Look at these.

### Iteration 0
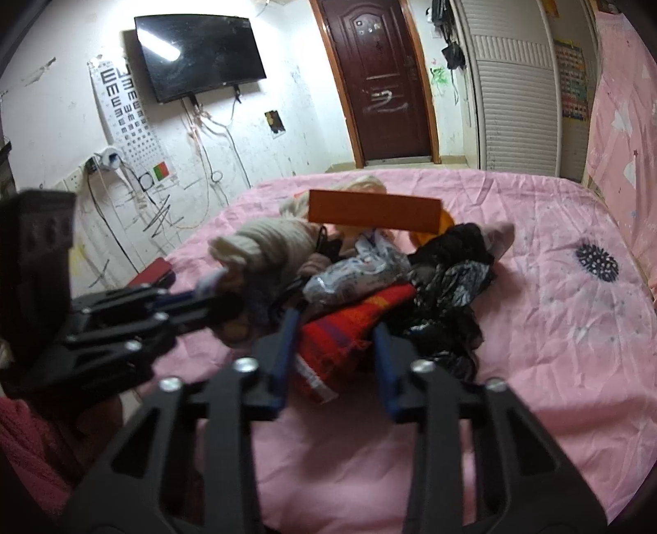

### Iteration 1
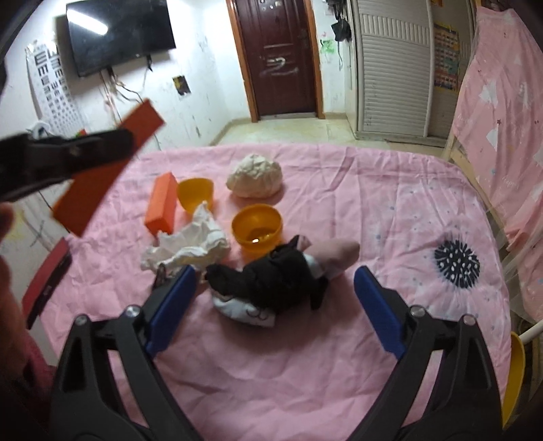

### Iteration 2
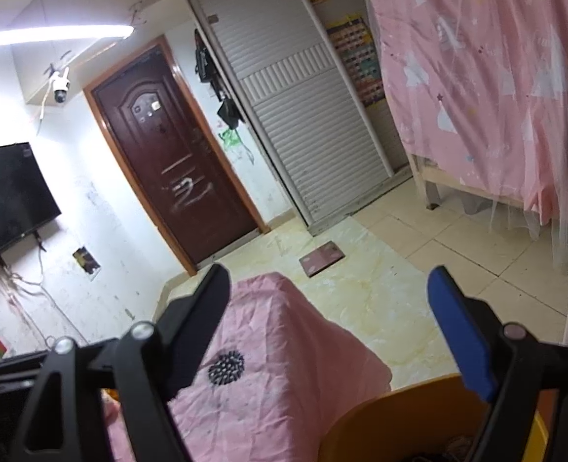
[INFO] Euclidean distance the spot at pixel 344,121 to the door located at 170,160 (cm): 159.8
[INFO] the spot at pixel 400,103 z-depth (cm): 142.3
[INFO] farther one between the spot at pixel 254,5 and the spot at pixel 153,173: spot at pixel 153,173
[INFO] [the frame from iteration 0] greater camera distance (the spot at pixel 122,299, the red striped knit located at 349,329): spot at pixel 122,299
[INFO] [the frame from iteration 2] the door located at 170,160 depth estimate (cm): 261.9
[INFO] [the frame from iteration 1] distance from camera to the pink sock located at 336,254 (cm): 11.7
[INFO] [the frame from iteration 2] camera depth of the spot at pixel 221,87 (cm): 197.2
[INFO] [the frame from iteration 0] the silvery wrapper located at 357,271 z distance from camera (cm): 13.0
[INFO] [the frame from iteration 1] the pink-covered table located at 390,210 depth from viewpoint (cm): 17.5
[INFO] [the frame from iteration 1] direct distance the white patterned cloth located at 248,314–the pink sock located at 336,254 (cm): 6.1
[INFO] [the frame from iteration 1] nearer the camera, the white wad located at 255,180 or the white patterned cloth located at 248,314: white patterned cloth
